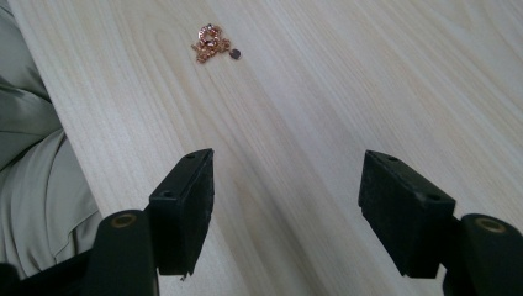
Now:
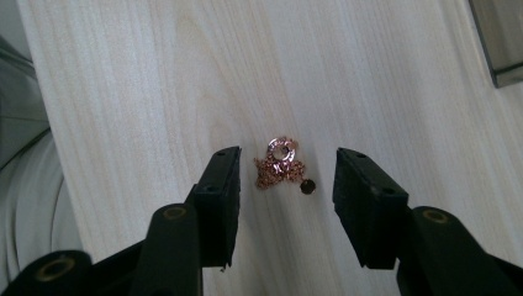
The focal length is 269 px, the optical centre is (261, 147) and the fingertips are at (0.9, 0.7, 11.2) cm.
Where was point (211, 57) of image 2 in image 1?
out of view
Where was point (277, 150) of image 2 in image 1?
[206, 34]
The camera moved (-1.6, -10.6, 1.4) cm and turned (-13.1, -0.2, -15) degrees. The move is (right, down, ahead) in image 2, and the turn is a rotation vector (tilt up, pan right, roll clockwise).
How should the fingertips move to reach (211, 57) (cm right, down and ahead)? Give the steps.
Same point in image 1: out of view, so can't triangulate
Depth ≈ 12.1 cm
Right of the camera = (x - centre x) * depth / focal length = (211 - 261) * 12.1 / 269 = -2.2 cm
Down from the camera = (y - centre y) * depth / focal length = (57 - 147) * 12.1 / 269 = -4.0 cm
Offset = (right, down, depth) - fingertips = (-2.2, -4.0, 12.1) - (0.9, 0.7, 11.2) = (-3.1, -4.7, 0.9) cm
Between the fingers? no
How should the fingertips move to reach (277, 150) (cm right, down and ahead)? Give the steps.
Same point in image 1: (206, 34)
Lens distortion: small
With the camera's turn undone = (206, 34) rotated by (13.1, 0.2, 15) degrees = (244, -59)
Parallax in y = -59 - 150 = -209 px
Pixels from centre = -59 - 147 = -206 px
Depth = (focal length * move down - pixels from centre * move ahead) / parallax = (269 * (-10.6) - (-206) * 1.4) / (-209) = (-2851.4 - (-288.4)) / (-209) = -2563 / (-209) = 12.3 cm
Right of the camera = (x - centre x) * depth / focal length = (277 - 261) * 12.3 / 269 = 0.7 cm
Down from the camera = (y - centre y) * depth / focal length = (150 - 147) * 12.3 / 269 = 0.1 cm
Offset = (right, down, depth) - fingertips = (0.7, 0.1, 12.3) - (0.9, 0.7, 11.2) = (-0.2, -0.6, 1.1) cm
Between the fingers? maybe
